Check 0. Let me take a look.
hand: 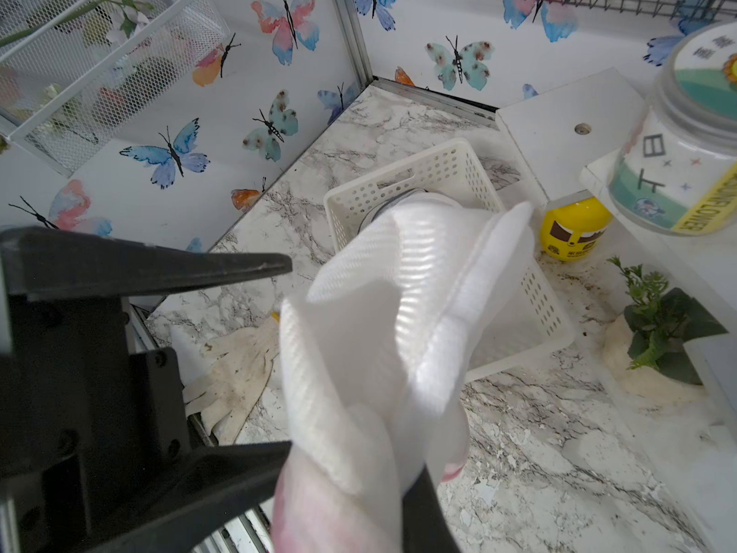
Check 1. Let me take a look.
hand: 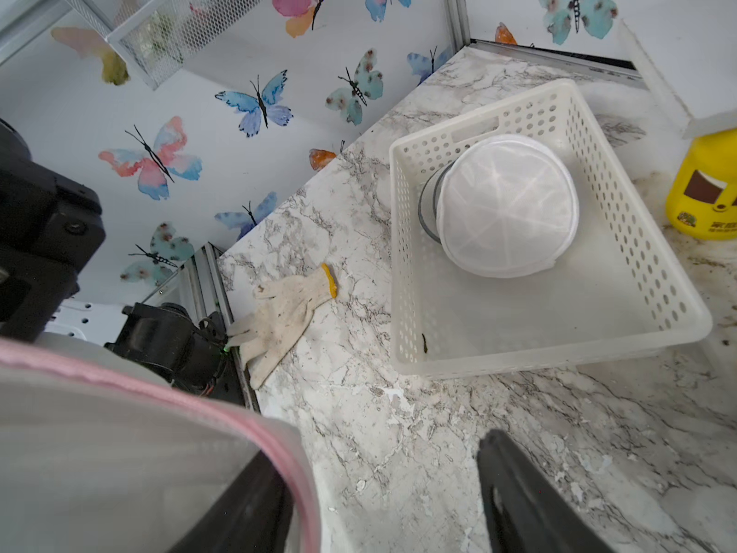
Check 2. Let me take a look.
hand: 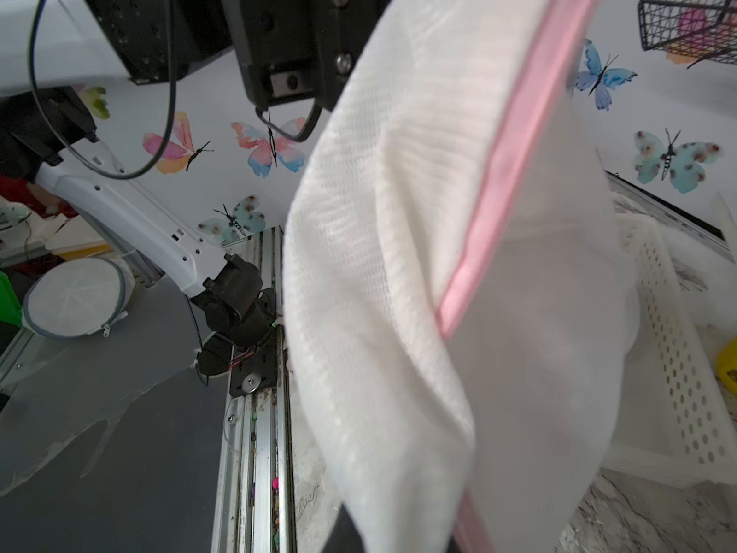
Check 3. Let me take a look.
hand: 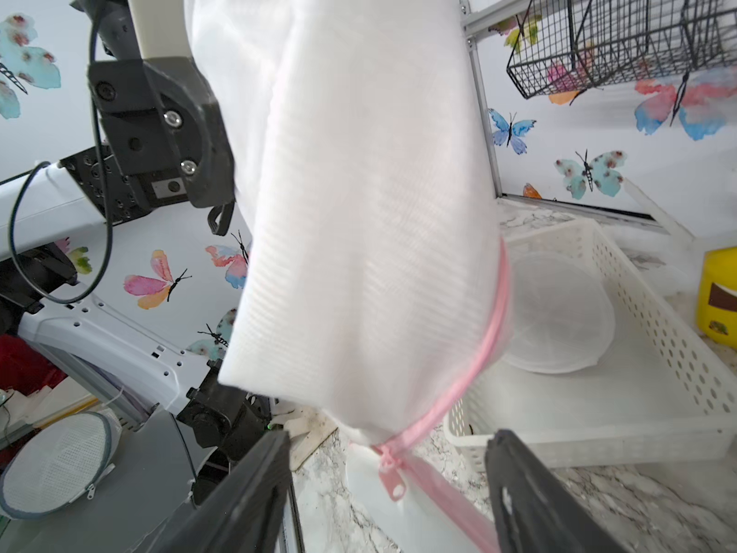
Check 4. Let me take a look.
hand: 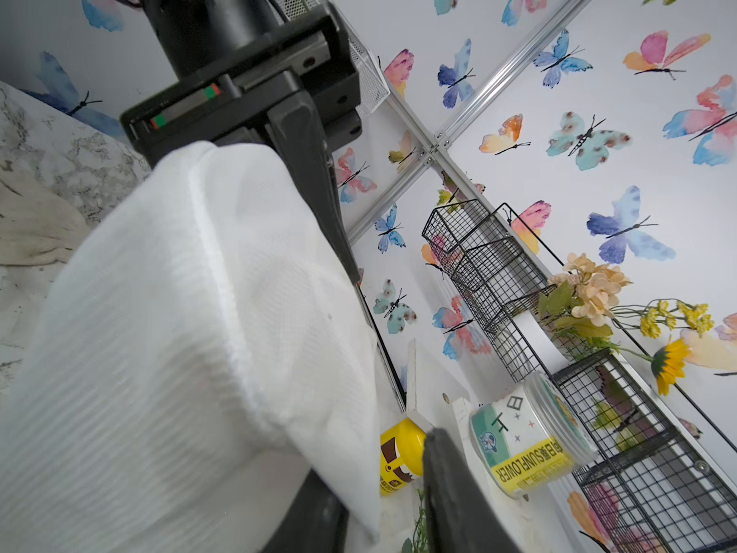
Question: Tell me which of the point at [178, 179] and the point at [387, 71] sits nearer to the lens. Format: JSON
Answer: {"answer": "point at [178, 179]"}

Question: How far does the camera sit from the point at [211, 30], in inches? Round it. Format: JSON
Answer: {"answer_in": 5}

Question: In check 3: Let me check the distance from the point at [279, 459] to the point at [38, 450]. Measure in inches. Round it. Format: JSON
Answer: {"answer_in": 33}

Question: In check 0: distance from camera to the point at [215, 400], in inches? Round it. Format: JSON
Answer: {"answer_in": 20}

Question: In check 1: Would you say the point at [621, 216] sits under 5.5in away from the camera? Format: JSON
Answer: {"answer": false}

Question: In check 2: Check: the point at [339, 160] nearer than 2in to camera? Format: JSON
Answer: {"answer": false}

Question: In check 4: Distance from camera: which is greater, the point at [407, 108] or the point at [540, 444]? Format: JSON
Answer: {"answer": "point at [407, 108]"}

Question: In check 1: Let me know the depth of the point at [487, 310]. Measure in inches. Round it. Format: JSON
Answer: {"answer_in": 14}

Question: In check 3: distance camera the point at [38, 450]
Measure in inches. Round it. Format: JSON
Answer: {"answer_in": 24}

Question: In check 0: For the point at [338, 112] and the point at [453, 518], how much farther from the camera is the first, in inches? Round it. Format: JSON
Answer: {"answer_in": 18}

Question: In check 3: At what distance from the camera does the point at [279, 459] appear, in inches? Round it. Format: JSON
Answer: {"answer_in": 4}

